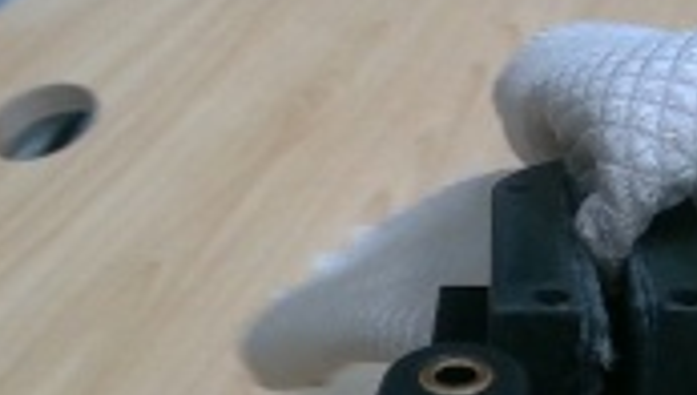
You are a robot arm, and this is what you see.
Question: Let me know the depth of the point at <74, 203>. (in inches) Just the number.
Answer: 15.0

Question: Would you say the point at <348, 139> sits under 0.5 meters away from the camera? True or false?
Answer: true

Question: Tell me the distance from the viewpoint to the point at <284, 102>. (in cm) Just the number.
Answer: 40.1

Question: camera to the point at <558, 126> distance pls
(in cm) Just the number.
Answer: 11.6

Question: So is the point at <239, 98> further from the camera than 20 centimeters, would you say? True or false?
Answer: true

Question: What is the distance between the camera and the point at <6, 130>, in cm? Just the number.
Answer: 42.7

